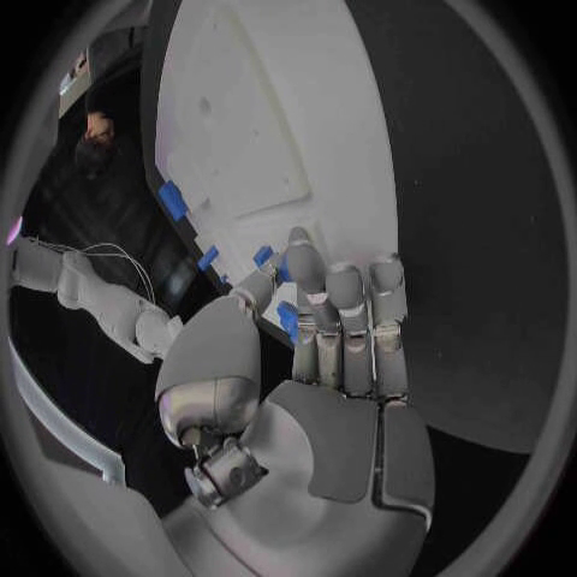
Operator: Camera-wise, the surface at 274,155 or the surface at 183,307, which is closer?
Robot: the surface at 274,155
Operator: Camera-wise, the surface at 275,303 or the surface at 272,123, which is closer?
Robot: the surface at 272,123
Operator: Camera-wise, the surface at 333,260 or the surface at 227,271, which is closer?
Robot: the surface at 333,260
Operator: Compute the depth of the surface at 424,202 in camera coordinates.
Robot: 6.2 cm
Operator: How far is it from the surface at 275,303 over to the surface at 227,271?
Robot: 10.9 cm
Operator: The surface at 274,155 is how far from the surface at 424,202?
Robot: 8.8 cm
